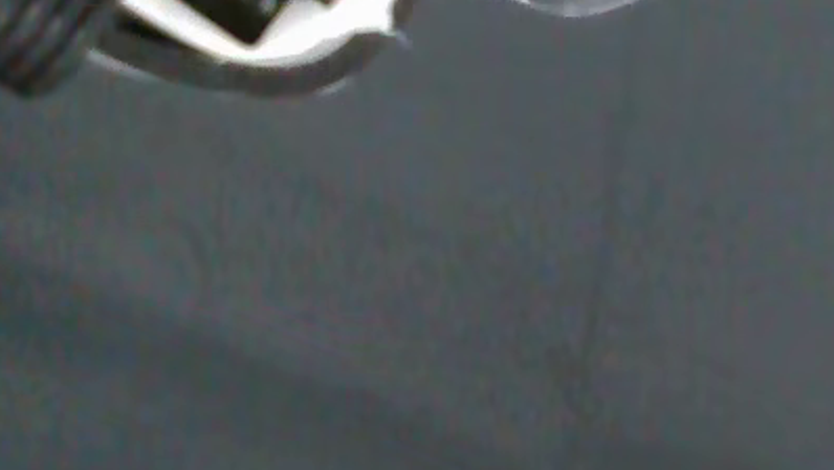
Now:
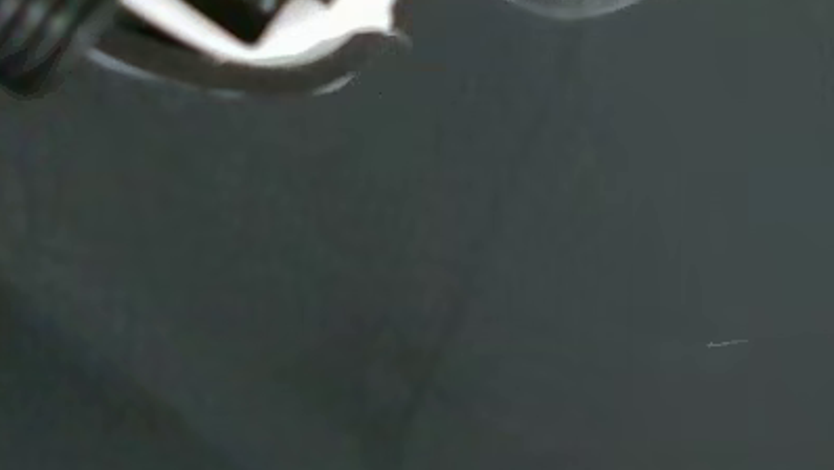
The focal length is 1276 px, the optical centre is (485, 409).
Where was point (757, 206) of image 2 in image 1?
out of view
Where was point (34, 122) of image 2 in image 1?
[180, 186]
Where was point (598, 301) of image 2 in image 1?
[743, 193]
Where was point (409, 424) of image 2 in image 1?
[590, 352]
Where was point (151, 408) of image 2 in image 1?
[350, 395]
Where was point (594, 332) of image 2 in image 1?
[748, 223]
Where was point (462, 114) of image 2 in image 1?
[554, 65]
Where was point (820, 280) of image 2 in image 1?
out of view
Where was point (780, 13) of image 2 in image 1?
out of view
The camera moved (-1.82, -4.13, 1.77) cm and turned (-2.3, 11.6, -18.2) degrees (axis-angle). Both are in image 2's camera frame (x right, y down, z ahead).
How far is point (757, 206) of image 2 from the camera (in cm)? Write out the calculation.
Same point in image 1: out of view, so can't triangulate
Depth ≈ 56.5 cm
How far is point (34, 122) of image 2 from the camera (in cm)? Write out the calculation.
Same point in image 1: (180, 186)
Lens distortion: small
Corrected for the turn = (180, 186) rotated by (2.3, -11.6, 18.2) degrees = (-8, -17)
Disparity in y = -17 - 122 = -139 px
Pixels from centre = -17 - 409 = -426 px
Depth = (focal length * move down - pixels from centre * move ahead) / disparity = (1276 * (-4.13) - (-426) * 1.77) / (-139) = (-5269.88 - (-754.02)) / (-139) = -4515.86 / (-139) = 32.5 cm
